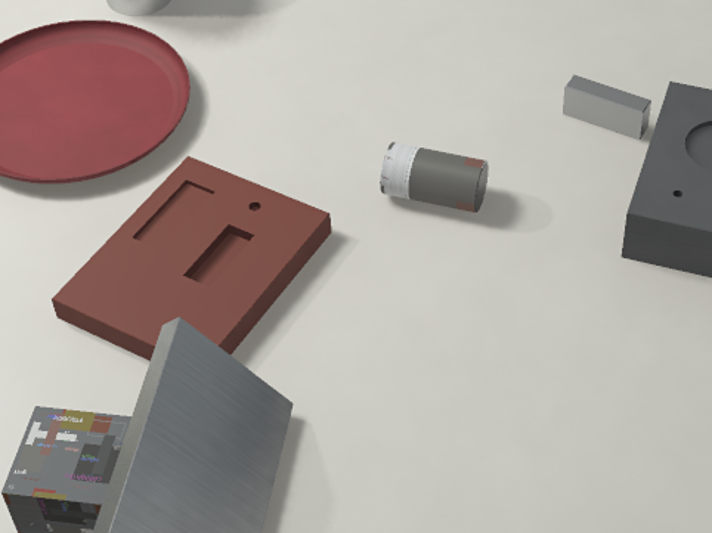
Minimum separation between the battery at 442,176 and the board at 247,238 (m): 0.04 meters
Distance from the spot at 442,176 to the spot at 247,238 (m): 0.12 meters
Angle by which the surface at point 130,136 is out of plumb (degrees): 90°
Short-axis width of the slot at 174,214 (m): 0.02 meters
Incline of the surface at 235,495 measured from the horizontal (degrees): 50°
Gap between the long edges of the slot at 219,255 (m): 0.02 meters
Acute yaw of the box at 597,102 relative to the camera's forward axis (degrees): 57°
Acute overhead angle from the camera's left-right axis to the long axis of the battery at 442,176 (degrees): 19°
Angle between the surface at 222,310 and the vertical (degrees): 90°
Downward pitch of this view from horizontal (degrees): 48°
